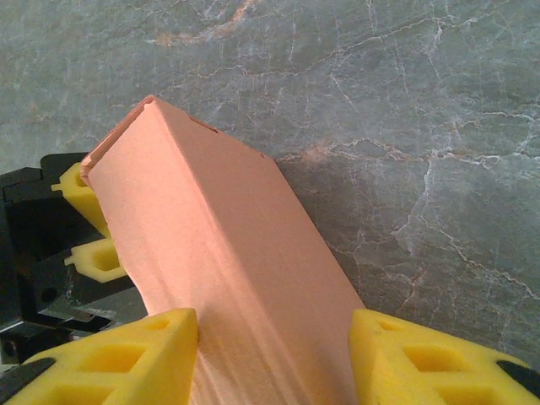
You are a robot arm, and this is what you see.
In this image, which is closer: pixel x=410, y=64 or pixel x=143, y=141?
pixel x=143, y=141

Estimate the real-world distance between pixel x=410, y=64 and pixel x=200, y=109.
14.2 centimeters

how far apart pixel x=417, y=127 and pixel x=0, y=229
18.7 centimeters

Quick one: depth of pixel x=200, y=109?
23.7 centimeters

